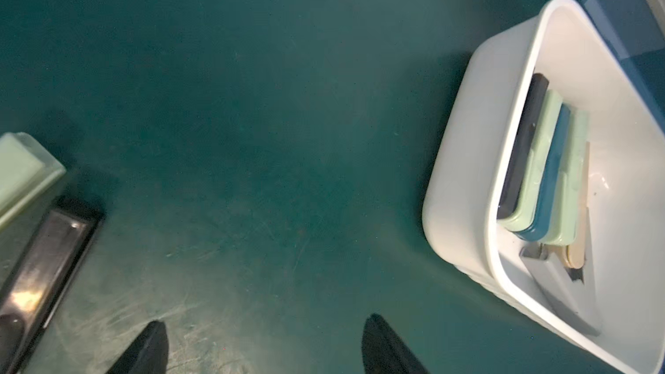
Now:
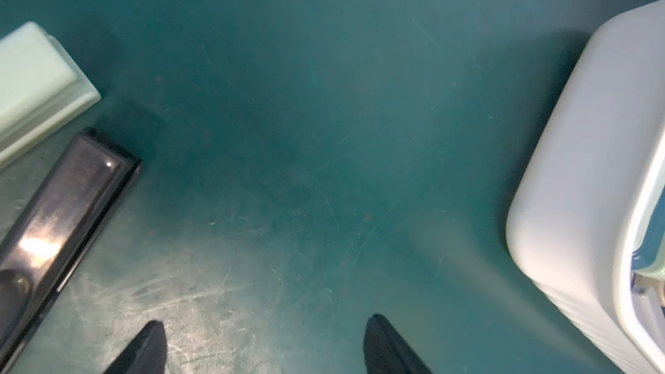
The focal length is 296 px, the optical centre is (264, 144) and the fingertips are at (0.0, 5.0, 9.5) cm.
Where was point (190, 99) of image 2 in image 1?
[140, 159]
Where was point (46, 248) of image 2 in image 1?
[32, 295]
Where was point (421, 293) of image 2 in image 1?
[357, 286]
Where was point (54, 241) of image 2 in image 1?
[38, 289]
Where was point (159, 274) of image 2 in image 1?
[128, 303]
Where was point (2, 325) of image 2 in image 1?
[3, 358]
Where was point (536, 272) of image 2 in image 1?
[446, 254]
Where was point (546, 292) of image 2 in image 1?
[461, 271]
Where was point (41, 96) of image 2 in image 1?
[20, 183]
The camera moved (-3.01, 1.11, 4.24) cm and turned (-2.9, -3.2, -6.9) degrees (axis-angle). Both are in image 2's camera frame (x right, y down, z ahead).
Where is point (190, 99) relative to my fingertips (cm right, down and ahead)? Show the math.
In image 1: (140, 159)
Lens distortion: small
Corrected for the turn = (140, 159) rotated by (2.9, 3.2, 6.9) degrees = (159, 130)
Parallax in x = 159 - 190 = -31 px
Pixels from centre = 159 - 264 = -105 px
Depth = (focal length * move right - pixels from centre * move ahead) / parallax = (296 * (-3.01) - (-105) * 4.24) / (-31) = (-890.96 - (-445.2)) / (-31) = -445.76 / (-31) = 14.4 cm
Right of the camera = (x - centre x) * depth / focal length = (190 - 264) * 14.4 / 296 = -3.6 cm
Down from the camera = (y - centre y) * depth / focal length = (99 - 144) * 14.4 / 296 = -2.2 cm
Offset = (right, down, depth) - fingertips = (-3.6, -2.2, 14.4) - (0.0, 5.0, 9.5) = (-3.6, -7.2, 4.9) cm
Between the fingers? no
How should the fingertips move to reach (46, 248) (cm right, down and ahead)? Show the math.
In image 1: (32, 295)
Lens distortion: small
Corrected for the turn = (32, 295) rotated by (2.9, 3.2, 6.9) degrees = (48, 245)
Parallax in y = 245 - 248 = -3 px, too small to triangulate
Depth ~ 9.9 cm
Right of the camera ~ -7.3 cm
Down from the camera ~ 3.2 cm
Offset = (right, down, depth) - fingertips = (-7.3, 3.2, 9.9) - (0.0, 5.0, 9.5) = (-7.3, -1.8, 0.4) cm
Between the fingers? no
